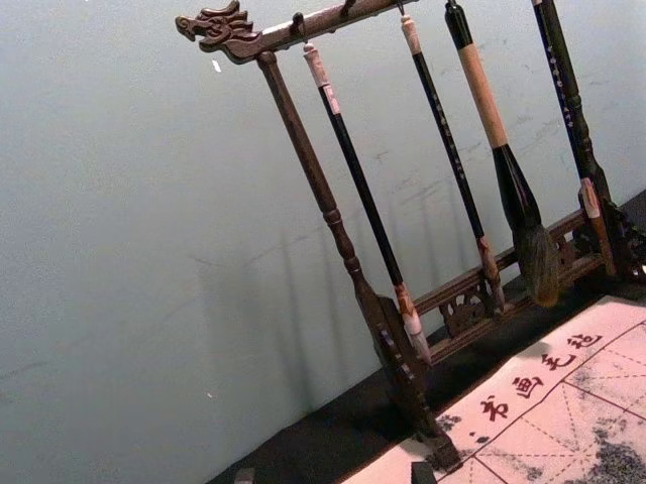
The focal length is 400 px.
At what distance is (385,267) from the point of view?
1.374 feet

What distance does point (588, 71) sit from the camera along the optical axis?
472mm

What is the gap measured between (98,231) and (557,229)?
1.251 feet

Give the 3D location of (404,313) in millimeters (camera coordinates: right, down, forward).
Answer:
(56, 54, 278)

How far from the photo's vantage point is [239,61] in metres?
0.23

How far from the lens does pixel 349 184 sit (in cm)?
39.7

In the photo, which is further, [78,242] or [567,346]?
[78,242]

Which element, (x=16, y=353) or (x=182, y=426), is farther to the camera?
(x=182, y=426)

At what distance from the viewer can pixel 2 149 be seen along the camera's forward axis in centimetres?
30.7

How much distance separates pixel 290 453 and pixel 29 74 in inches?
14.05

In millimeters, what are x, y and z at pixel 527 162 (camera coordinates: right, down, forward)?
(235, -85, 459)

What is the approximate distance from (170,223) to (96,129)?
9.6 centimetres

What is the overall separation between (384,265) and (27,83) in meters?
0.35

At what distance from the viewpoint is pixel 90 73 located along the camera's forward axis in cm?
31.9

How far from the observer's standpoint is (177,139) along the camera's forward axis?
1.132ft

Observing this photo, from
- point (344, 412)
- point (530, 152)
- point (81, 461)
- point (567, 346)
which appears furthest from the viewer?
point (530, 152)

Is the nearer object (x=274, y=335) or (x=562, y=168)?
(x=274, y=335)

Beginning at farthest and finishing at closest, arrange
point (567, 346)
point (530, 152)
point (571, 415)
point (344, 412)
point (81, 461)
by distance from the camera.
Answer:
point (530, 152)
point (81, 461)
point (344, 412)
point (567, 346)
point (571, 415)

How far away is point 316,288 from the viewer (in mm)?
402

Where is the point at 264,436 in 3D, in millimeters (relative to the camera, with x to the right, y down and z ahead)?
(-60, 203, 400)

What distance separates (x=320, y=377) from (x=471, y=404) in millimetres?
186

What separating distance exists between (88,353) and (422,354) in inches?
11.23

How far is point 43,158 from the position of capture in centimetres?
31.6
